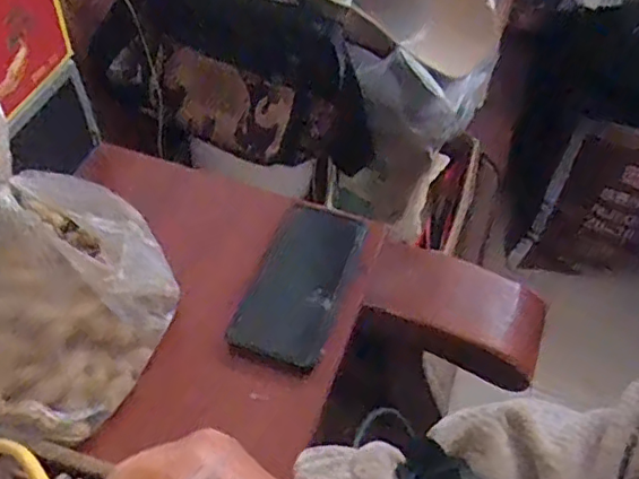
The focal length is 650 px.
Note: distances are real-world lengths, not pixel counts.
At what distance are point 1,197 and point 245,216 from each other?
317 millimetres

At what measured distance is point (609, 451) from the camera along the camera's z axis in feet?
1.000

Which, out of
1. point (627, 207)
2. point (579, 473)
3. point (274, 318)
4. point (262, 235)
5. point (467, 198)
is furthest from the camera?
point (627, 207)

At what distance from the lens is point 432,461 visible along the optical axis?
0.330m

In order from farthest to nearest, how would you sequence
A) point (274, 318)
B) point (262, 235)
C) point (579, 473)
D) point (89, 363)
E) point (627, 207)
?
1. point (627, 207)
2. point (262, 235)
3. point (274, 318)
4. point (89, 363)
5. point (579, 473)

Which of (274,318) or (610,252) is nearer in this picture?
(274,318)

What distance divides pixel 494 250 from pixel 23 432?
121.4 centimetres

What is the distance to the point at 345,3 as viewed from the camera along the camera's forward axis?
82.9cm

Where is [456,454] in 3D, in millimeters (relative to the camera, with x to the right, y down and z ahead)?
(69, 109, 335)

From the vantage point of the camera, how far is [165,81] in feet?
2.667

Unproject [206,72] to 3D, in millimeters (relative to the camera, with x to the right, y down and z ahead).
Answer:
(-135, -199, 778)

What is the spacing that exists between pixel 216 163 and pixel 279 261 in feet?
1.034

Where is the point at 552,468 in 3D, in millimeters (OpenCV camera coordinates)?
(107, 105, 303)

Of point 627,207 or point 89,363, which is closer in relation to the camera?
point 89,363

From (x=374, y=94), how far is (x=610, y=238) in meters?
0.819

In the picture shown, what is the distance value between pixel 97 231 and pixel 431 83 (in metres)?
0.421

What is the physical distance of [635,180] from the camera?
1253mm

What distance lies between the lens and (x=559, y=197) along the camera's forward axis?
1412 millimetres

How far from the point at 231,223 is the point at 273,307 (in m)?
0.166

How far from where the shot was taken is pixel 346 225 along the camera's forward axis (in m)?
0.609

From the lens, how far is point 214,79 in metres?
0.779

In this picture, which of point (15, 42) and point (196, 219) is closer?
point (15, 42)

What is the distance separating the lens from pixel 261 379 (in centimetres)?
53.1
